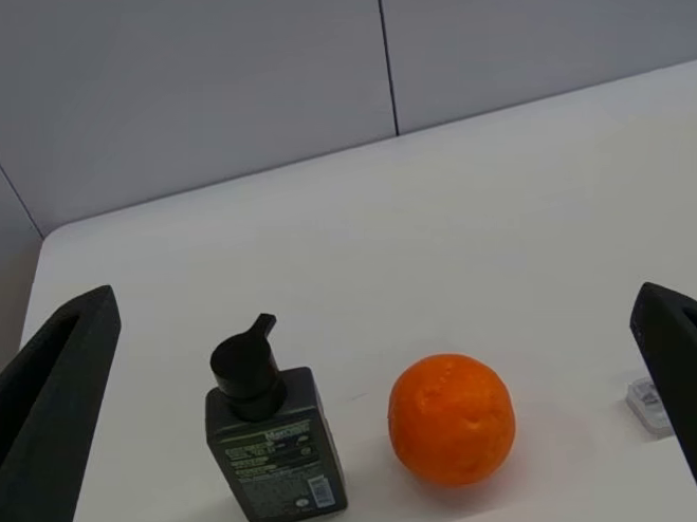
Teleop here, how wide is the orange so I can set the jaws?
I'd estimate 7.3 cm.

